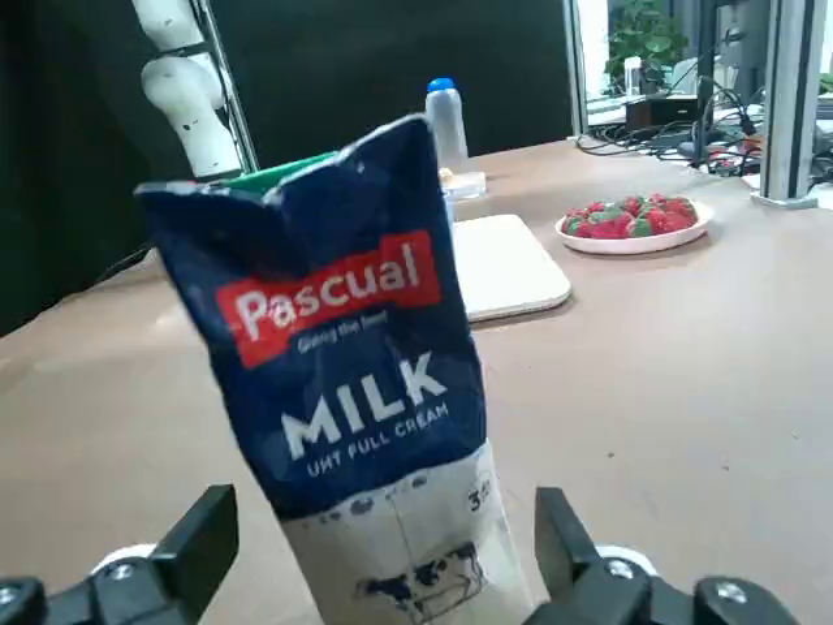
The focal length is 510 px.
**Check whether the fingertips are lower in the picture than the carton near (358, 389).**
yes

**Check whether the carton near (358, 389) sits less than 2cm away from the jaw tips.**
no

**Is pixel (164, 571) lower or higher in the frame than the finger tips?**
lower

